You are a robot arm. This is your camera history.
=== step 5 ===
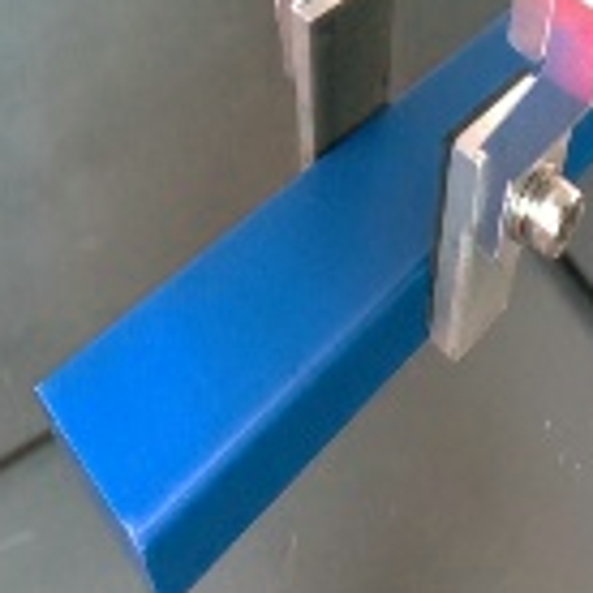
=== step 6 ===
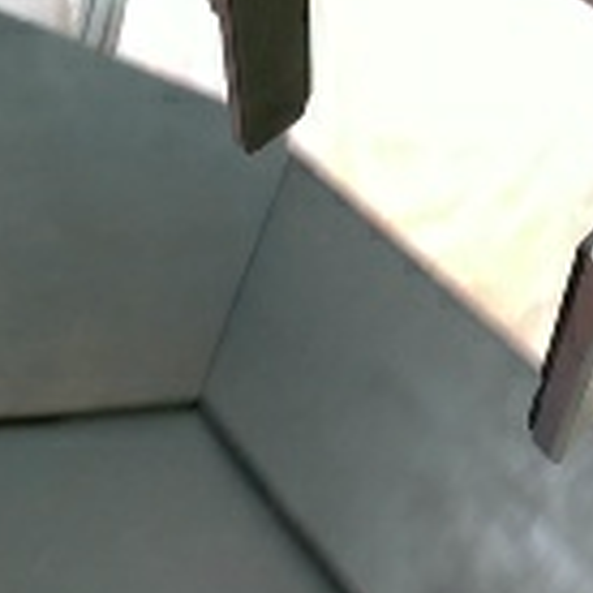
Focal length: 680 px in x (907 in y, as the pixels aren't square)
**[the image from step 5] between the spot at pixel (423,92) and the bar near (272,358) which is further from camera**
the spot at pixel (423,92)

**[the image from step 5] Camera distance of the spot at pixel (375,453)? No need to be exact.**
30 cm

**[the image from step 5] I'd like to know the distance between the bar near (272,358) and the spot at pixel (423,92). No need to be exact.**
7 cm

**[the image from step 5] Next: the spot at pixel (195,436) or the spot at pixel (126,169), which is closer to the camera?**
the spot at pixel (195,436)

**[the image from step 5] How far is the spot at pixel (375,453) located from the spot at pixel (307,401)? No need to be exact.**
18 cm

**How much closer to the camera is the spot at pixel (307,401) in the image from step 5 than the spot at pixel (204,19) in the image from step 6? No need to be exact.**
79 cm

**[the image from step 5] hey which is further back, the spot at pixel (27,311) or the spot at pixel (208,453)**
the spot at pixel (27,311)

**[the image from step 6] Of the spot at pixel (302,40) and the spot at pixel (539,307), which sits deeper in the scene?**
the spot at pixel (539,307)

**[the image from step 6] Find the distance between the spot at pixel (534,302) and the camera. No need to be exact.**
61 cm

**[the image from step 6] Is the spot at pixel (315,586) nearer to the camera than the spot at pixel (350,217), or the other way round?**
the spot at pixel (315,586)

